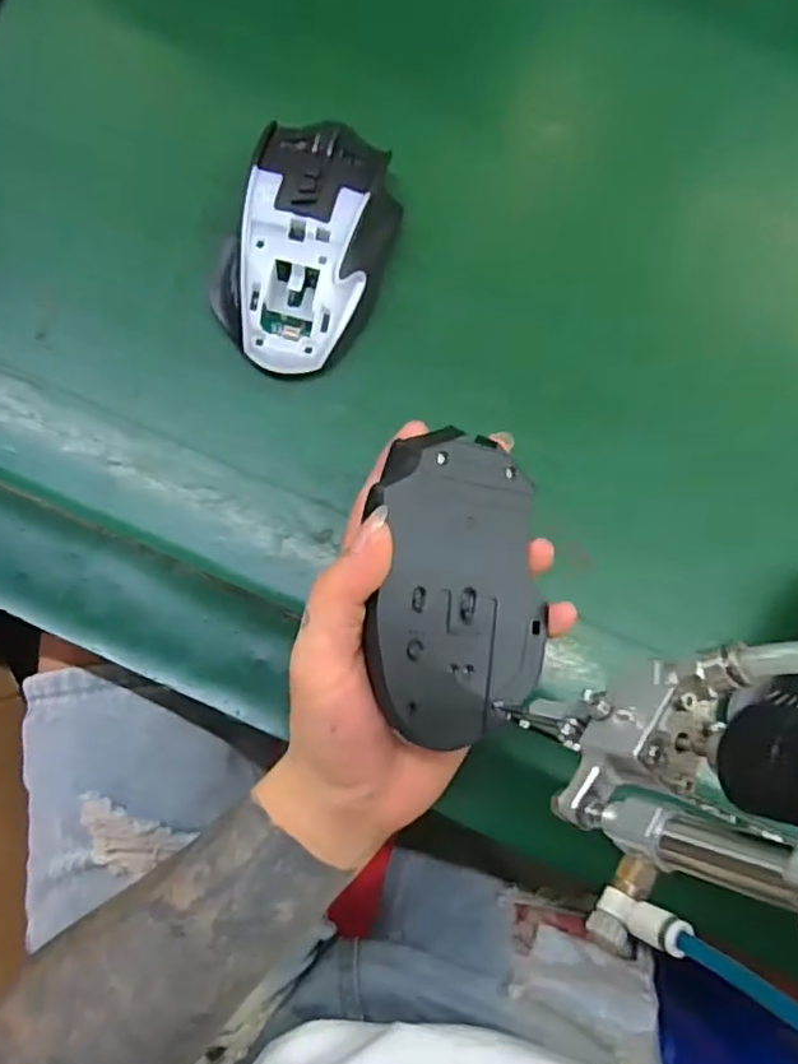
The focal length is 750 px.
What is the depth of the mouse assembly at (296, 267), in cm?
33.7
